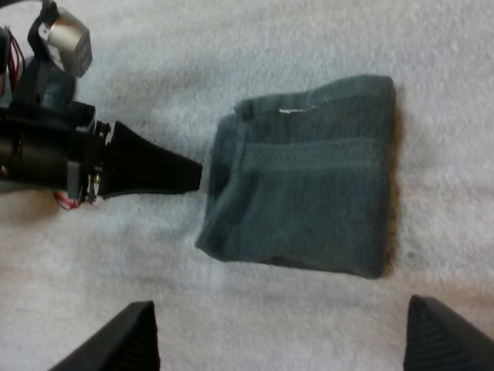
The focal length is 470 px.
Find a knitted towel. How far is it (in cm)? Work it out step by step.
Location: (299, 193)
Endpoints: (288, 265), (308, 91)
Span in pixels = sqrt((308 - 288)^2 + (265 - 91)^2) = 175 px
Actual span ≈ 14.3 cm
Depth = focal length * actual span / span in pixels = 470 * 14.3 / 175 = 38.4 cm
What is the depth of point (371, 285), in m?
0.352
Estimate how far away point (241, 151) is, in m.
0.405
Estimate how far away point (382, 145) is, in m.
0.343
